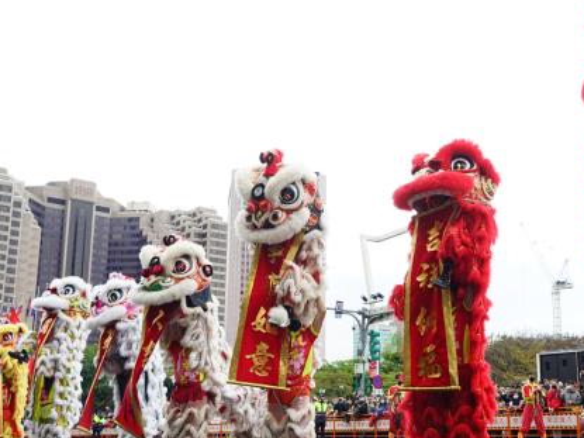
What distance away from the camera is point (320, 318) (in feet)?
22.0

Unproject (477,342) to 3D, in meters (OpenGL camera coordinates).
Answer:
(1.41, -0.94, -5.56)

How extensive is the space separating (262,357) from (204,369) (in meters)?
1.06

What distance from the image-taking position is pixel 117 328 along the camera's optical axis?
384 inches

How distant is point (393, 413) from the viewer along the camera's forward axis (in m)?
17.8

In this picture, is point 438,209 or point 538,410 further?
point 538,410

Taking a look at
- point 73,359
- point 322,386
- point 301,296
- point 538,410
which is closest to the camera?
point 301,296

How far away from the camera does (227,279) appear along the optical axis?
61.9 meters

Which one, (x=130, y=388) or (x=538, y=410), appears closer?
(x=130, y=388)

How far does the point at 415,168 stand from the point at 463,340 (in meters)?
1.49

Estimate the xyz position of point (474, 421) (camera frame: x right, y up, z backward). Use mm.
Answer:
(1335, -1485, -5327)

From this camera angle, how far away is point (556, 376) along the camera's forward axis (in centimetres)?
2498

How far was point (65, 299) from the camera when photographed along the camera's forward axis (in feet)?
35.8

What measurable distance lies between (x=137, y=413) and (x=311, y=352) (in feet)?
7.87

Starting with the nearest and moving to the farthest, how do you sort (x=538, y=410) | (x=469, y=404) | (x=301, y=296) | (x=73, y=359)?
(x=469, y=404), (x=301, y=296), (x=73, y=359), (x=538, y=410)

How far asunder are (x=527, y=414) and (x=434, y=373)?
1137 centimetres

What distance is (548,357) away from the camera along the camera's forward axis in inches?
1018

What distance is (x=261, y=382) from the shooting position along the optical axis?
6.33 m

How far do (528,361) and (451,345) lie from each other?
171ft

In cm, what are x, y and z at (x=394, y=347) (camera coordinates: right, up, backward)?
(761, -951, -5486)

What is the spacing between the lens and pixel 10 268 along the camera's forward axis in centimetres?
8325

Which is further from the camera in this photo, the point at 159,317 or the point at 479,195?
the point at 159,317

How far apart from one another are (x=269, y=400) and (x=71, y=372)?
16.4 ft
